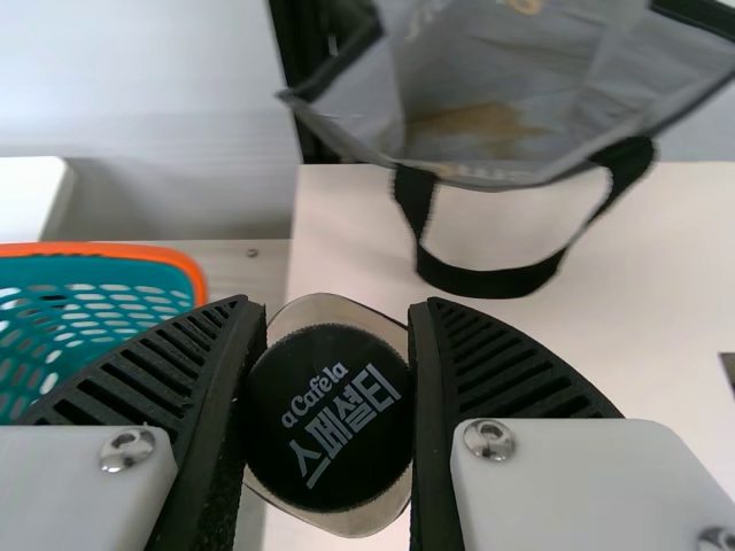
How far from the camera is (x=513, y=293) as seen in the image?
33.9 centimetres

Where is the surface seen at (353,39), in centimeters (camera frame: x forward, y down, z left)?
(25.6, -13.2, 0.8)

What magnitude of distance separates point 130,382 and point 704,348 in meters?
0.432

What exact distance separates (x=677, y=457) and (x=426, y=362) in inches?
1.78

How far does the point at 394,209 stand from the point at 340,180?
6.4 centimetres

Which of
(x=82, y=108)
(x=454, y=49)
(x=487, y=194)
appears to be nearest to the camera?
(x=487, y=194)

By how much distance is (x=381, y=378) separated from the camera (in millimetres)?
96

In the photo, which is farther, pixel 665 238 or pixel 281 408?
pixel 665 238

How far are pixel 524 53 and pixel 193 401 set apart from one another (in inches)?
20.68

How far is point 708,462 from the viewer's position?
12.95 inches

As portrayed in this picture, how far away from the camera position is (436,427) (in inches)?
3.09

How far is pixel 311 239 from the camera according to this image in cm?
42.2

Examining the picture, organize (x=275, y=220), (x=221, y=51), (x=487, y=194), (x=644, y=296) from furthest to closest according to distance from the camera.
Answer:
(x=275, y=220) → (x=221, y=51) → (x=487, y=194) → (x=644, y=296)

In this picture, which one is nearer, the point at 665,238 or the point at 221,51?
the point at 665,238

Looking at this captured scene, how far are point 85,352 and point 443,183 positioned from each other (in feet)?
1.546

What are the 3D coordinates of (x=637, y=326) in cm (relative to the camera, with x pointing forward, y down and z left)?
(37.7, 4.9, -22.9)

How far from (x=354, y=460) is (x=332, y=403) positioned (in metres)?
0.013

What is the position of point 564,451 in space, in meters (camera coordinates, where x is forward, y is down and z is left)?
(0.066, 0.027, -0.029)

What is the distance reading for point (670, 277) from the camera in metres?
0.398

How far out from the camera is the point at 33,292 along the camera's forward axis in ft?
1.353

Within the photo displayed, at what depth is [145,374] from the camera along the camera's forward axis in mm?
87

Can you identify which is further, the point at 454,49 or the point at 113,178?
the point at 113,178

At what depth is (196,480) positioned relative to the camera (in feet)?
0.224
